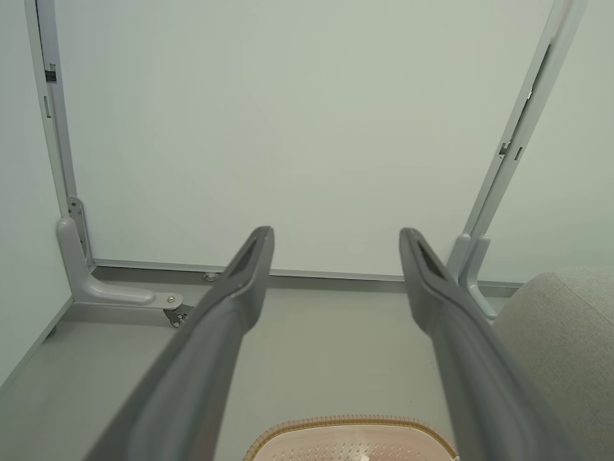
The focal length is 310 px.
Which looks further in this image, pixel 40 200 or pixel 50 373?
pixel 50 373

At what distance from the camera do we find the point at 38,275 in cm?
54.2

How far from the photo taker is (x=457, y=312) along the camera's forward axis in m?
0.073

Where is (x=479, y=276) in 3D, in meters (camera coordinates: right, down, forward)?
(0.536, 0.142, 0.939)

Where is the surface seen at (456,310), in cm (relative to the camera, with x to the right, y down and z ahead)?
(3.6, 1.9, 7.3)

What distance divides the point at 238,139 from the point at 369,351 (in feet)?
1.866

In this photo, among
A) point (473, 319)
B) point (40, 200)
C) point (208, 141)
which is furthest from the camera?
point (208, 141)

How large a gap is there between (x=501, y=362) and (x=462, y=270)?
0.952 meters

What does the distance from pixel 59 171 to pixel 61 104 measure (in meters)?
0.139

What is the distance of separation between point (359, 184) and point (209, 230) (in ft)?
1.236

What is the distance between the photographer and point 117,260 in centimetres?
77.6

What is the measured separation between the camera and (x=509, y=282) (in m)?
0.965

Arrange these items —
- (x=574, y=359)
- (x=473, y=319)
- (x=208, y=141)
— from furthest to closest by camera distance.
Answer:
(x=208, y=141) > (x=574, y=359) > (x=473, y=319)

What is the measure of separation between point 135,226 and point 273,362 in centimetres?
43.7

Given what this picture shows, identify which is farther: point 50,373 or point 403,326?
point 403,326

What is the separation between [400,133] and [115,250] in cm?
72.1

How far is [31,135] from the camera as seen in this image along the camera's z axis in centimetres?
48.0

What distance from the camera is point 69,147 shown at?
2.076 feet

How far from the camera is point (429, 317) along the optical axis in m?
0.082

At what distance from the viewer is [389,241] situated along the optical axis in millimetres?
835

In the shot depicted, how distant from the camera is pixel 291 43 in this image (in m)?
0.584

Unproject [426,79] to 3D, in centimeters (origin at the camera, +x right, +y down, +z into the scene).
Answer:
(25.8, -32.4, 64.3)

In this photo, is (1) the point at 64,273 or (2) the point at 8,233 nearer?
(2) the point at 8,233
